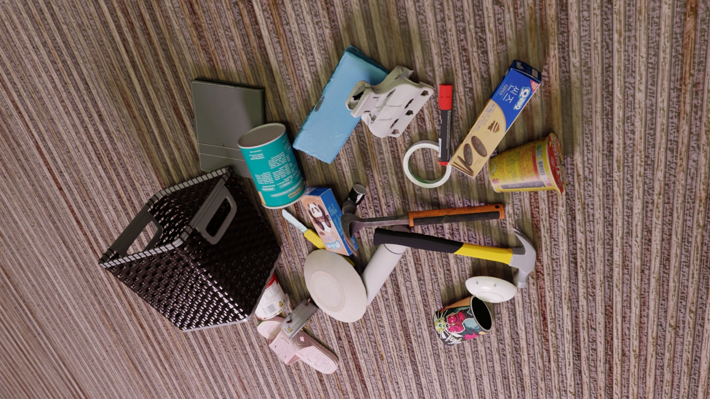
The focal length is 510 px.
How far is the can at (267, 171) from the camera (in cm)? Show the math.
Opposite edges: (259, 125), (287, 206)
Real size ≈ 17.4 cm
Size in the image = √((287 − 259)² + (206 − 125)²) = 86 px
Distance from the camera = focal length × real size / size in the image = 510 × 17.4 / 86 = 103.2 cm
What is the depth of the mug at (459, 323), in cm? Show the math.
Opposite edges: (436, 332), (490, 311)
Real size ≈ 12.7 cm
Size in the image = √((490 − 436)² + (332 − 311)²) = 58 px
Distance from the camera = focal length × real size / size in the image = 510 × 12.7 / 58 = 111.7 cm
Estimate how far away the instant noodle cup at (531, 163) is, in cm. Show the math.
Opposite edges: (488, 163), (564, 163)
Real size ≈ 13.3 cm
Size in the image = 564 − 488 = 76 px
Distance from the camera = focal length × real size / size in the image = 510 × 13.3 / 76 = 89.2 cm
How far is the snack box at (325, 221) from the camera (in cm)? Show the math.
Opposite edges: (311, 187), (345, 255)
Real size ≈ 16.3 cm
Size in the image = √((345 − 311)² + (255 − 187)²) = 76 px
Distance from the camera = focal length × real size / size in the image = 510 × 16.3 / 76 = 109.4 cm
